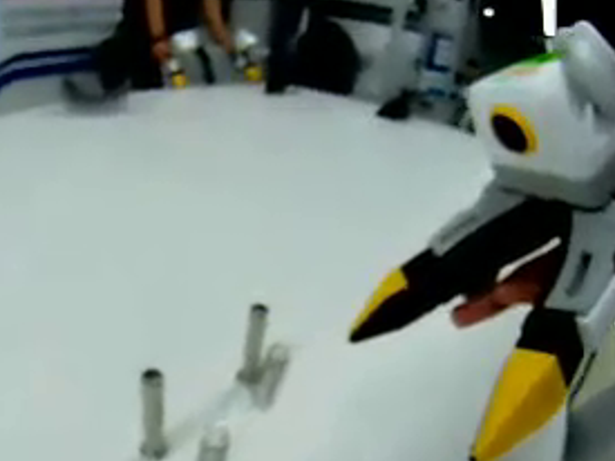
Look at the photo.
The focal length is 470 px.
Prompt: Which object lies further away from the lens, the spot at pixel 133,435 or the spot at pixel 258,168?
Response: spot at pixel 258,168

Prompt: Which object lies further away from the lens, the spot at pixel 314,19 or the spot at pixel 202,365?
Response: spot at pixel 314,19

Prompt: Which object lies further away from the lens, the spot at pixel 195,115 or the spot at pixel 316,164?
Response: spot at pixel 195,115

